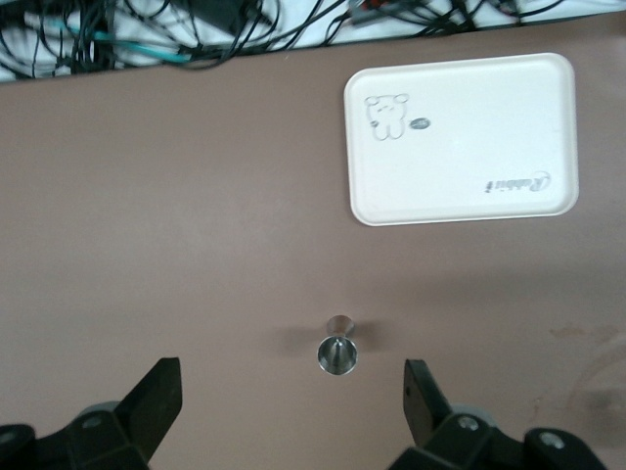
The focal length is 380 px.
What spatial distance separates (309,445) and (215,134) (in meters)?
0.486

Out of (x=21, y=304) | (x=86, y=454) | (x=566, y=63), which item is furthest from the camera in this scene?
(x=21, y=304)

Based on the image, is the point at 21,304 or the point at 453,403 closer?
the point at 453,403

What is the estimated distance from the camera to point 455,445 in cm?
9.6

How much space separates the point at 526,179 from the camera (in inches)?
20.71

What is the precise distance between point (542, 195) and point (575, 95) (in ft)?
0.473

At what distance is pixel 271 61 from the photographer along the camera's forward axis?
0.557 metres

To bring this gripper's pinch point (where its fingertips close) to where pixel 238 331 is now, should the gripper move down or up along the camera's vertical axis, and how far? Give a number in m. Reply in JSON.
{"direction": "down", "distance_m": 0.077}

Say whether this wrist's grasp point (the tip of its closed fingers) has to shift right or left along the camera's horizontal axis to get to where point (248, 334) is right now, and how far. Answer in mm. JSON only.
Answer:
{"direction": "left", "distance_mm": 91}

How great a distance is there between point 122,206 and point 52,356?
269mm

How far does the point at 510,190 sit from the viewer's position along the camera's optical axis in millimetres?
528

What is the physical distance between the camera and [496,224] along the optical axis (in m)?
0.533

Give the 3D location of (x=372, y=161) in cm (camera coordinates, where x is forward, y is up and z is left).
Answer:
(54.5, 11.2, -8.1)

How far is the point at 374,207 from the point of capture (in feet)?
1.788

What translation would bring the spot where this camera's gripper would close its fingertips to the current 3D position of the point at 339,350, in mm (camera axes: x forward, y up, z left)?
(292, -71, -39)

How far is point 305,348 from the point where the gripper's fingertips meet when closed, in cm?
41.1

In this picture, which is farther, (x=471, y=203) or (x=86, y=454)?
(x=471, y=203)

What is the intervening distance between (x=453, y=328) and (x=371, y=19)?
1.513 ft

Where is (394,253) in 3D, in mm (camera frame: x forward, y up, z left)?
(547, -20, -113)

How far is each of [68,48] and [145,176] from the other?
24.0 cm

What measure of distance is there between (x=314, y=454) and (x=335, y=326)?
198mm

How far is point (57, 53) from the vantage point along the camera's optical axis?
0.592 metres

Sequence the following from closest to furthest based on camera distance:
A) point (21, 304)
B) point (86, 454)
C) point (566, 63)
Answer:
point (86, 454) < point (566, 63) < point (21, 304)

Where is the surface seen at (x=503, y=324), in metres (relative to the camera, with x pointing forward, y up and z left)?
(0.537, -0.122, -0.267)

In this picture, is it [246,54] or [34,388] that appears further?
[34,388]

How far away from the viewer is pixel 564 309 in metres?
0.529

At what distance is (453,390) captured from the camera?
21.46 inches
